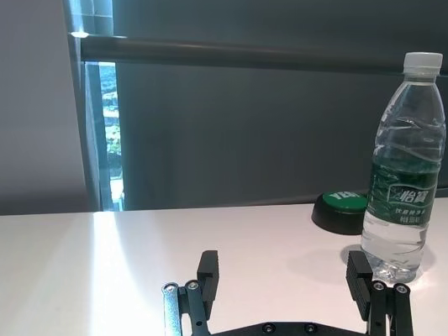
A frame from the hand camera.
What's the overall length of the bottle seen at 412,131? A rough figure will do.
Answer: Roughly 22 cm
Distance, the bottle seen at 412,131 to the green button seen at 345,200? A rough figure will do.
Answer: Roughly 18 cm
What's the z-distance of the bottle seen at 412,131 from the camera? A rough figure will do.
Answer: Roughly 29 cm
